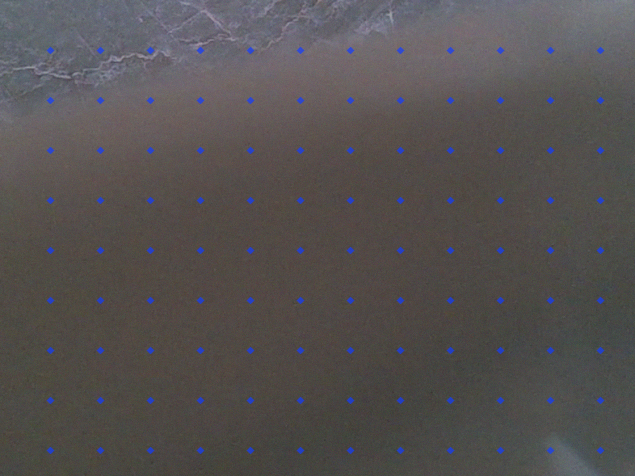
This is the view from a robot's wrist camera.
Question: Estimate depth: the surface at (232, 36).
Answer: approximately 180 mm

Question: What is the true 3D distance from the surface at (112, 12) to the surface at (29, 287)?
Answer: approximately 98 mm

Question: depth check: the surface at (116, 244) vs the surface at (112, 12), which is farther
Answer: the surface at (112, 12)

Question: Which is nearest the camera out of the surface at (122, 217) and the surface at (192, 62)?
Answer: the surface at (122, 217)

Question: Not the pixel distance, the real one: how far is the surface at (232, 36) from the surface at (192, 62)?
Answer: approximately 18 mm

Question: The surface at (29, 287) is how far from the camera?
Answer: approximately 111 mm

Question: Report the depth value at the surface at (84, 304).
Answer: approximately 114 mm

